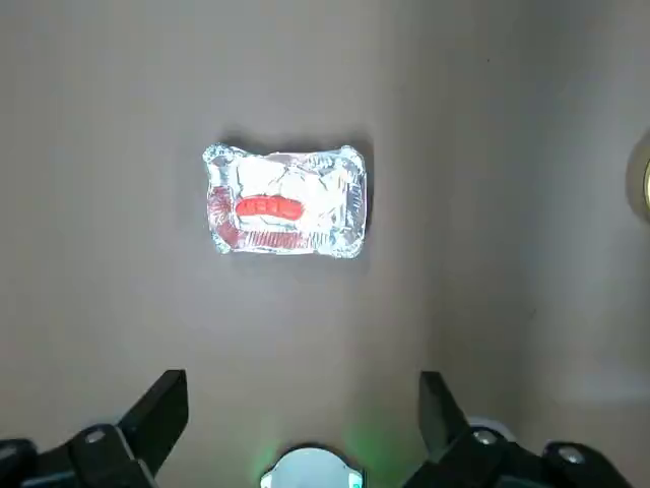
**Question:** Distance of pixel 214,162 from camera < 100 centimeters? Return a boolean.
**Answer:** true

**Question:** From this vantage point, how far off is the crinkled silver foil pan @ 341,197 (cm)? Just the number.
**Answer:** 58.3

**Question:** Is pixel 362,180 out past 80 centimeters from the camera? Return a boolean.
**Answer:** false

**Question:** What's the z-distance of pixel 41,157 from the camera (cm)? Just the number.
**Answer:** 58.8

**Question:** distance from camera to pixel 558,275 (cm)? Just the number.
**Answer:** 62.4

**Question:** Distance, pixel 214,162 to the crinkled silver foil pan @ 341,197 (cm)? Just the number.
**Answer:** 18.7

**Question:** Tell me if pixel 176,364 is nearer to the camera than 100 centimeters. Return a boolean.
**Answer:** true

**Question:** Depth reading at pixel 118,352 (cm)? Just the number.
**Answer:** 67.5

